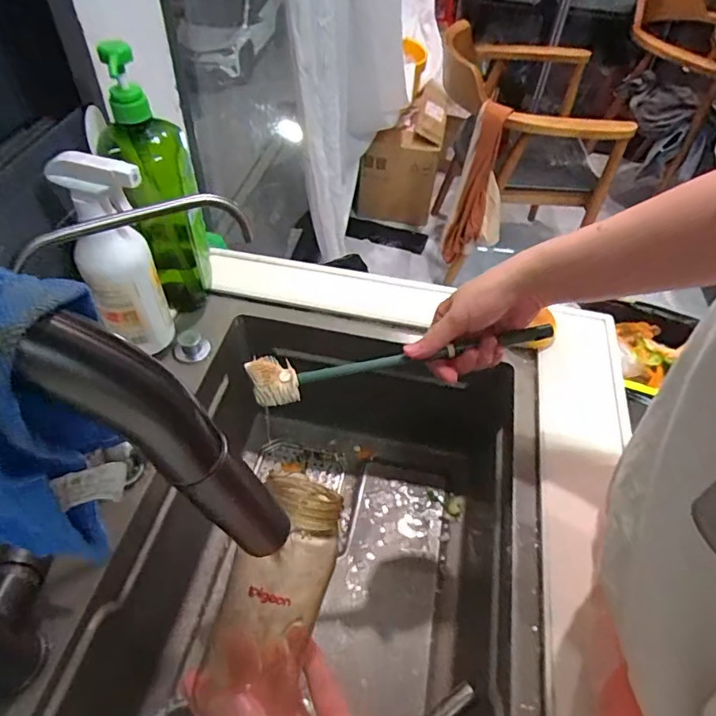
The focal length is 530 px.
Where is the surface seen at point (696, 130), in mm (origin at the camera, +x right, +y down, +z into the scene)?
(1153, -774, 1789)

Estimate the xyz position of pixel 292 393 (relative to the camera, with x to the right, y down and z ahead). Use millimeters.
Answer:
(-60, 33, 487)

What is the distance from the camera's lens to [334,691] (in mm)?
332

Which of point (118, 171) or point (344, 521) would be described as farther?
point (344, 521)

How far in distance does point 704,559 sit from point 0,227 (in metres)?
0.585

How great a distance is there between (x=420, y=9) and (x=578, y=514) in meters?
2.121

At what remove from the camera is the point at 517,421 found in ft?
1.896

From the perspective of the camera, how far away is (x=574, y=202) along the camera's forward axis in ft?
5.087

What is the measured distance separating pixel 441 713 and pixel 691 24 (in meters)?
2.463

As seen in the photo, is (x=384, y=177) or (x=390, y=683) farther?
(x=384, y=177)

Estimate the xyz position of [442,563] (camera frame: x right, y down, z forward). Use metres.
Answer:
(0.109, 0.263, 0.675)

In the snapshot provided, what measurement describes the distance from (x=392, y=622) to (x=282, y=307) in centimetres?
41.1

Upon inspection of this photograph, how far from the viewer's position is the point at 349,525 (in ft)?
2.332

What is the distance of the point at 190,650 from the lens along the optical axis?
60.4 centimetres

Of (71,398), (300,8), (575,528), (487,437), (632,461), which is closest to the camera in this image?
(71,398)

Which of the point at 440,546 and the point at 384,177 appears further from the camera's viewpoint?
the point at 384,177

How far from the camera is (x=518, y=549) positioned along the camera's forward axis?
1.632 feet

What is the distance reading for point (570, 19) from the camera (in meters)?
2.342

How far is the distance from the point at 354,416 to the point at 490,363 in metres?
0.337

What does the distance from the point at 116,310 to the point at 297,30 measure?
0.802 meters

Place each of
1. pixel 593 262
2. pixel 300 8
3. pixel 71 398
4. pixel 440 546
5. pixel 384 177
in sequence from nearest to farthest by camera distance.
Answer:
1. pixel 71 398
2. pixel 593 262
3. pixel 440 546
4. pixel 300 8
5. pixel 384 177

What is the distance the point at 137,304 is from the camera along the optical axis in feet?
1.819

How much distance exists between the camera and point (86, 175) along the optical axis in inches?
17.94
